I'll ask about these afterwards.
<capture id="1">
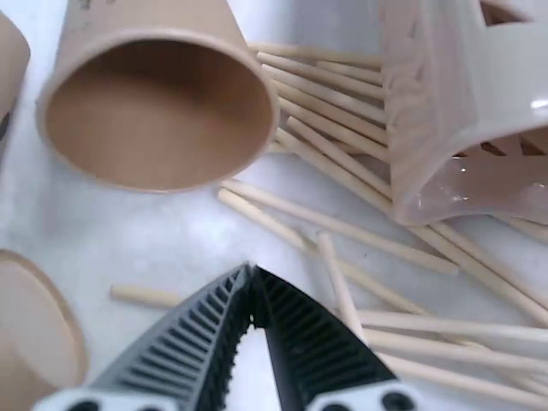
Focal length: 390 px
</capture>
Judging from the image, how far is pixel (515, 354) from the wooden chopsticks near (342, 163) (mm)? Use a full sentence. distance from pixel (515, 354) to the wooden chopsticks near (342, 163) is roughly 91 mm
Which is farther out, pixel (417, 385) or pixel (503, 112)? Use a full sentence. Between pixel (503, 112) and pixel (417, 385), the one that lies farther from the camera is pixel (417, 385).
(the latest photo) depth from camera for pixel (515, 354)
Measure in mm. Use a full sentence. The depth of pixel (515, 354) is 137 mm.
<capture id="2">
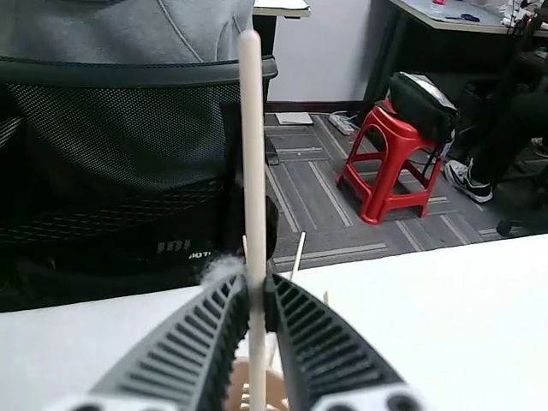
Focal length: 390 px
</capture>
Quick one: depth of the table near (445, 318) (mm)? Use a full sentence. The estimated depth of the table near (445, 318) from the camera is 395 mm.
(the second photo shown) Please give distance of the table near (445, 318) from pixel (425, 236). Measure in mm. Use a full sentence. The real-world distance between the table near (445, 318) and pixel (425, 236) is approximately 1138 mm.
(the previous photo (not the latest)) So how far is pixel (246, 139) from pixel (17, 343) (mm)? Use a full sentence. The vector from pixel (246, 139) to pixel (17, 343) has a length of 102 mm.
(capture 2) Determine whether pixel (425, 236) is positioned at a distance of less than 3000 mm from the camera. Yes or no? yes
